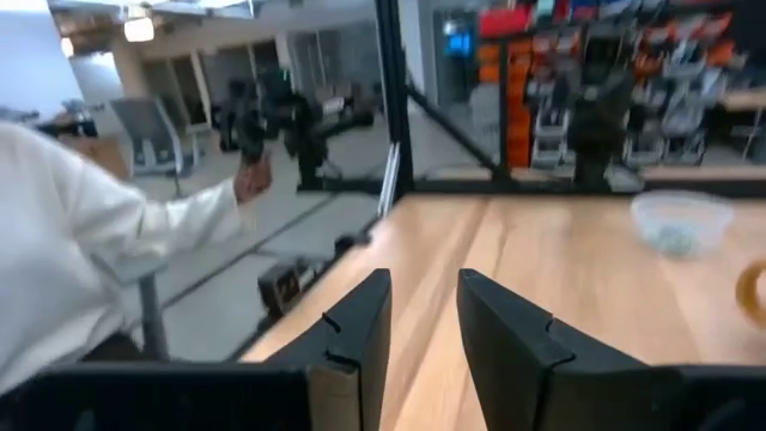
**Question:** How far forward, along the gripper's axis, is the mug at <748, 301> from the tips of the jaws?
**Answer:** It's 194 millimetres.

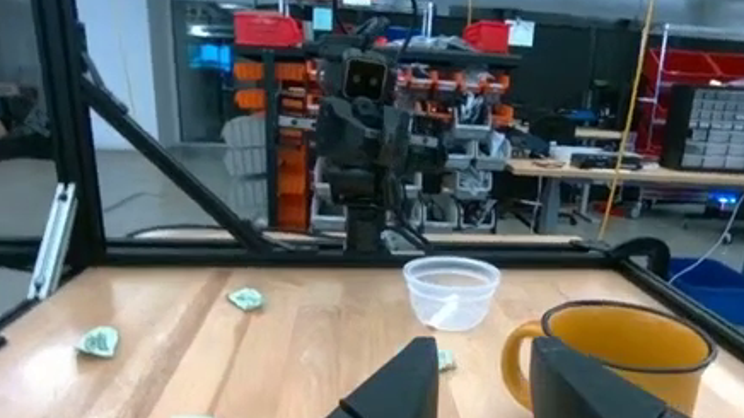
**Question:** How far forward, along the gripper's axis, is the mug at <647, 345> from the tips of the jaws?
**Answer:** It's 265 millimetres.

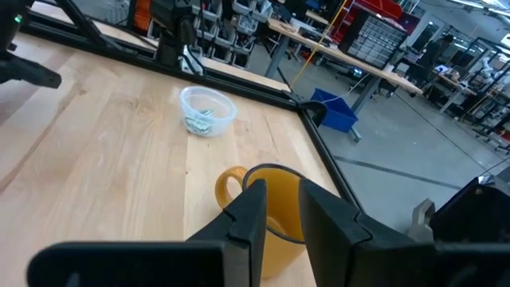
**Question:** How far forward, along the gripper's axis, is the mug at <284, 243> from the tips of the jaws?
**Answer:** It's 103 millimetres.

